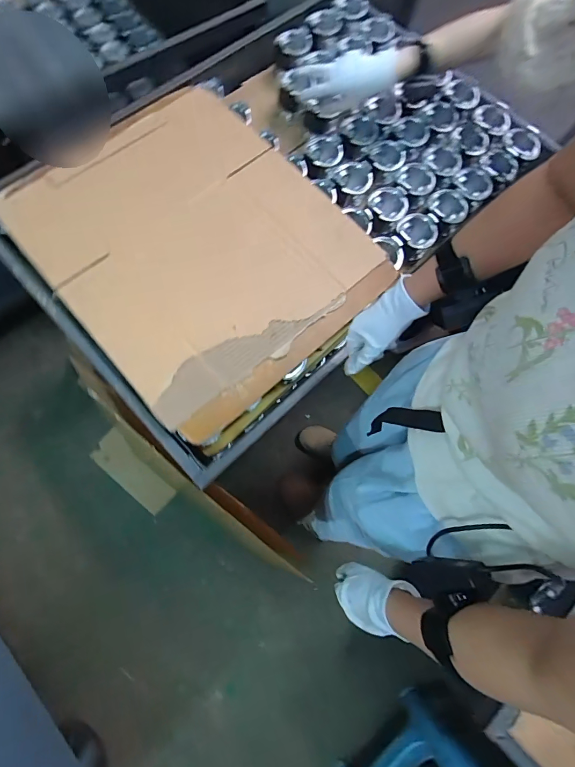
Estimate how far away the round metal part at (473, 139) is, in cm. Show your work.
Edges: (464, 125), (481, 155)
True span: about 8.1 cm
Span in the image = sqrt((481 - 464)^2 + (155 - 125)^2) = 34 px
Focal length: about 380 px
Distance from the camera = focal length * true span / span in the image = 380 * 8.1 / 34 = 90.5 cm
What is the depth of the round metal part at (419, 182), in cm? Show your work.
Edges: (404, 168), (430, 193)
True span: about 8.0 cm
Span in the image = sqrt((430 - 404)^2 + (193 - 168)^2) = 36 px
Distance from the camera = focal length * true span / span in the image = 380 * 8.0 / 36 = 84.4 cm
